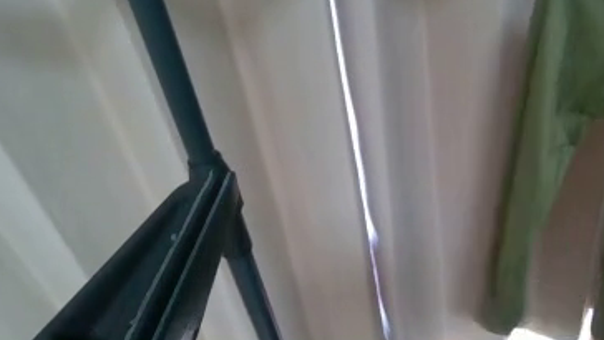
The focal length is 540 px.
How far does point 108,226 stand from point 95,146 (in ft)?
0.357

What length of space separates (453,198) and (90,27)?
18.09 inches

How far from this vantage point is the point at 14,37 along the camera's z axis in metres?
0.513

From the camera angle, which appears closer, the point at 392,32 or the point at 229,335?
the point at 392,32

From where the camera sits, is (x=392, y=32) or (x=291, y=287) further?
(x=291, y=287)

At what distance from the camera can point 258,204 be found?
2.250 ft

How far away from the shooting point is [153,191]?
63.1 cm

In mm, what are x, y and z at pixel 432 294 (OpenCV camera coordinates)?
(204, 195, 816)

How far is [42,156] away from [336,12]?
32.9 cm

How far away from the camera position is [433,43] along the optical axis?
57.8 centimetres

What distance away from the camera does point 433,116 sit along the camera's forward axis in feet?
2.069

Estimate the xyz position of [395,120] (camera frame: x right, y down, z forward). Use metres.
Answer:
(0.112, -0.058, 0.632)

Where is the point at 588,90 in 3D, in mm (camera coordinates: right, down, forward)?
(241, -69, 429)

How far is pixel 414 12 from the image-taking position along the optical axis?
554mm

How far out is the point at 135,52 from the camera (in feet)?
1.788

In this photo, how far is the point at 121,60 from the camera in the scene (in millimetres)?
541

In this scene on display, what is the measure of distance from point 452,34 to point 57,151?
16.66 inches

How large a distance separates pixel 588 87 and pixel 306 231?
39.3cm

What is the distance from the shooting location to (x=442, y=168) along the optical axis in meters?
0.683

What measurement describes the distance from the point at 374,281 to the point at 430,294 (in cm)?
10.4

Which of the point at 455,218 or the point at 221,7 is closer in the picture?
the point at 221,7
